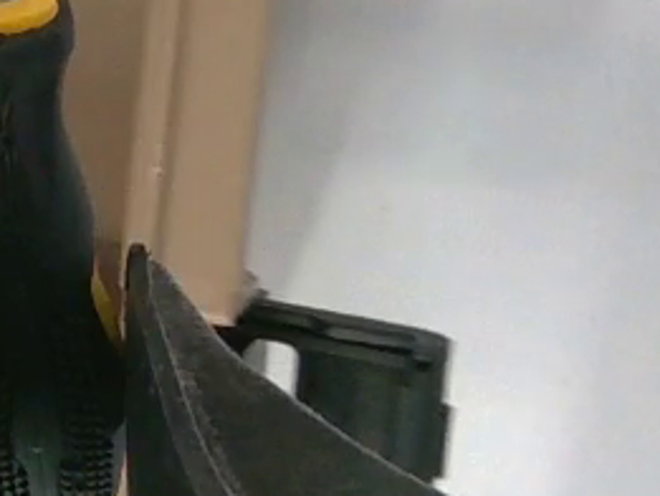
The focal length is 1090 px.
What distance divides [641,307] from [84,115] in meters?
0.21

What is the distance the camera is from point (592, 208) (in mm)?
419

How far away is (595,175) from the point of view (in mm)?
418

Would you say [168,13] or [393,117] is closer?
[168,13]

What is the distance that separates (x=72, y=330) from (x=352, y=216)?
0.30 meters

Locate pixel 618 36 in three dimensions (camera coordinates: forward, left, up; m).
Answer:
(0.412, -0.097, 0.075)

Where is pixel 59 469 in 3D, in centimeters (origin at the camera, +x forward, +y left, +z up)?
(13.8, 3.4, -2.8)

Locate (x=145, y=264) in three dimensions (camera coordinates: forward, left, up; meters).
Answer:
(0.136, 0.023, -0.002)

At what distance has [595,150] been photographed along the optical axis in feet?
1.37

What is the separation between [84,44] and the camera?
0.43 m

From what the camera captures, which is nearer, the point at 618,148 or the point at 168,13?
the point at 168,13

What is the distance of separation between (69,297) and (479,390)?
0.32 metres

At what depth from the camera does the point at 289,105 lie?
16.78 inches

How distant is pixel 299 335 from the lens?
11.72 inches

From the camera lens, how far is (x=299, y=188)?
42.9 cm

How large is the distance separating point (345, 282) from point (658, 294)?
0.349ft

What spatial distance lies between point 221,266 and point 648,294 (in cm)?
20.7

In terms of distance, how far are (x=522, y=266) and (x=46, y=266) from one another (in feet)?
1.03

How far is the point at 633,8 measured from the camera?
410 mm

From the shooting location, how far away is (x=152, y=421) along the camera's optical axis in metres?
0.10
